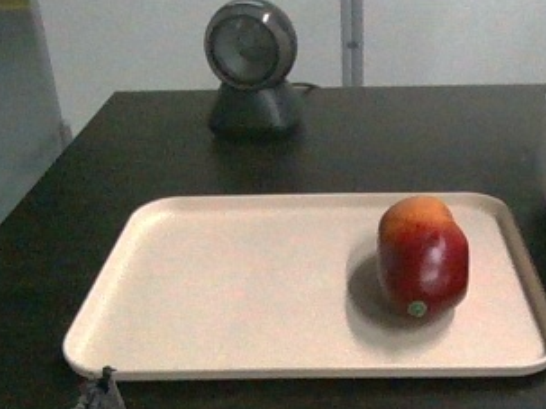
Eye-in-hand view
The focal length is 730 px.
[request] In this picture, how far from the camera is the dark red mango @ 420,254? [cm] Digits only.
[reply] 43.3
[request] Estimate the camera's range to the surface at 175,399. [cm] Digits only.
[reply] 41.3
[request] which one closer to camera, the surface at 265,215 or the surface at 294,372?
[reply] surface at 294,372
